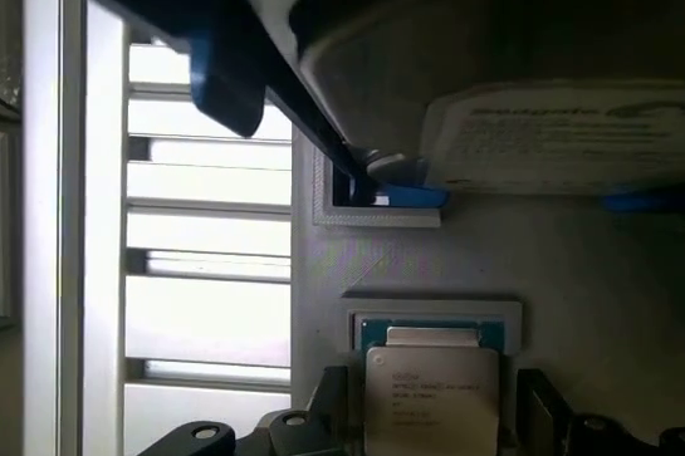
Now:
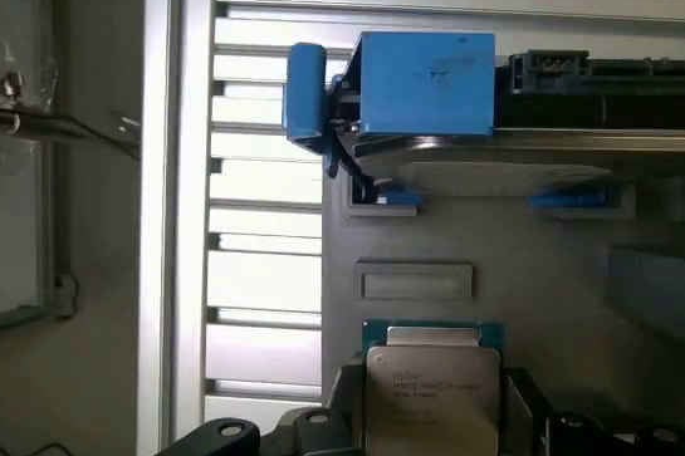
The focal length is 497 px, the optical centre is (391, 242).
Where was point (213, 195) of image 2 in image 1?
[131, 193]
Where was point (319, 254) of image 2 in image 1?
[287, 278]
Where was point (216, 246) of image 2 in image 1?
[139, 269]
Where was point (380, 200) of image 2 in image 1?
[379, 200]
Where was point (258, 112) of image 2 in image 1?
hidden
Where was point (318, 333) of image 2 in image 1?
[287, 396]
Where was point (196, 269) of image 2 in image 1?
[108, 301]
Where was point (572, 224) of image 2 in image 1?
[672, 236]
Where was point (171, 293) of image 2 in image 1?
[74, 334]
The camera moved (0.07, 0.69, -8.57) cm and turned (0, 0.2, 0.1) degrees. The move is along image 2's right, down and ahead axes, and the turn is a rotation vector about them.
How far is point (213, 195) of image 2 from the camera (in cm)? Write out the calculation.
In image 1: (131, 193)
Lens distortion: small
With the camera's turn undone = (131, 193) rotated by (0, -0.2, -0.1) degrees = (129, 193)
Shift in x = 129 - 213 = -84 px
Pixels from centre = 129 - 391 = -262 px
Depth = (focal length · move right - pixels from centre · move ahead) / shift = (497 · 0.07 - (-262) · (-8.57)) / (-84) = (34.79 - 2245.34) / (-84) = -2210.55 / (-84) = 26.3 cm
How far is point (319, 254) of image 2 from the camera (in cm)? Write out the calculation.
In image 1: (287, 278)
Lens distortion: small
With the camera's turn undone = (287, 278) rotated by (0, -0.2, -0.1) degrees = (285, 278)
Shift in x = 285 - 319 = -34 px
Pixels from centre = 285 - 391 = -106 px
Depth = (focal length · move right - pixels from centre · move ahead) / shift = (497 · 0.07 - (-106) · (-8.57)) / (-34) = (34.79 - 908.42) / (-34) = -873.63 / (-34) = 25.7 cm
